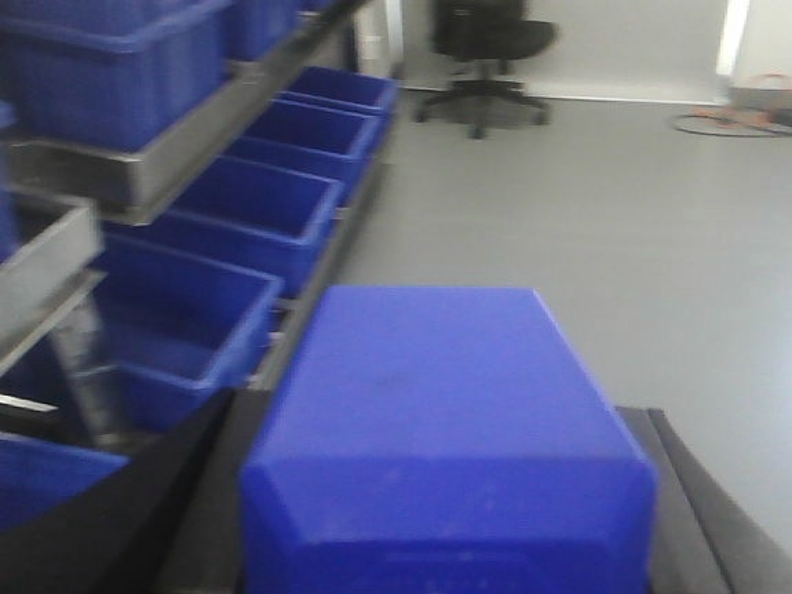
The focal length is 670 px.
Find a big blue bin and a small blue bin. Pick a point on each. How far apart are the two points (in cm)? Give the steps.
Big blue bin: at (448, 488), depth ~ 7.2 cm
Small blue bin: at (87, 86), depth ~ 85.8 cm
Gap in the image plane ~ 51.9 cm
Depth gap = 85.8 - 7.2 = 78.6 cm
Straight-line distance = sqrt(gap in the image plane**2 + depth gap**2) = sqrt(51.9**2 + 78.6**2) = 94.2 cm
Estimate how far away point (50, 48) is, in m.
0.841
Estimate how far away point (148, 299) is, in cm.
143.0
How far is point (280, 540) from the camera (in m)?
0.068
